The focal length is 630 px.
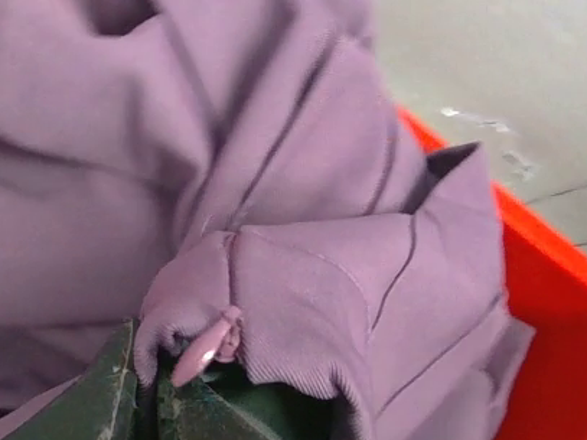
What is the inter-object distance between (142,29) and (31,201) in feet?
0.204

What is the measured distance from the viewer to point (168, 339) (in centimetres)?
11.4

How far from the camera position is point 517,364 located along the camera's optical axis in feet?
1.116

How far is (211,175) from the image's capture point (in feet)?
0.590

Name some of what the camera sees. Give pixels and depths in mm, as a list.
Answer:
- skirt (61,173): 185 mm

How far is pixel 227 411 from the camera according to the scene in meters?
0.090

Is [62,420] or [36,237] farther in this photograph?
[36,237]

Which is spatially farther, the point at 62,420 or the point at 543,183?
the point at 543,183

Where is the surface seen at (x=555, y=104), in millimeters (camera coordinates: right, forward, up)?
(126, 345, 56)

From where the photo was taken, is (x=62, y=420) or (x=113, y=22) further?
(x=113, y=22)

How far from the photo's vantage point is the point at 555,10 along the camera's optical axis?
0.301 metres

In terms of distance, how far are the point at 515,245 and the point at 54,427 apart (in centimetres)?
26.8

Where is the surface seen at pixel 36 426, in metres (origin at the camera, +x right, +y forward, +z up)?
(-0.035, 0.078, -0.028)

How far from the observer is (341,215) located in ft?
0.626

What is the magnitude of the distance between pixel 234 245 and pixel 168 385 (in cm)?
4.5

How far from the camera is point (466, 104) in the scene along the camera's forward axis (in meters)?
0.362

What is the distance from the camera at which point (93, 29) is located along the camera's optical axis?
0.189m

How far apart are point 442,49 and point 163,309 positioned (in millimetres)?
257
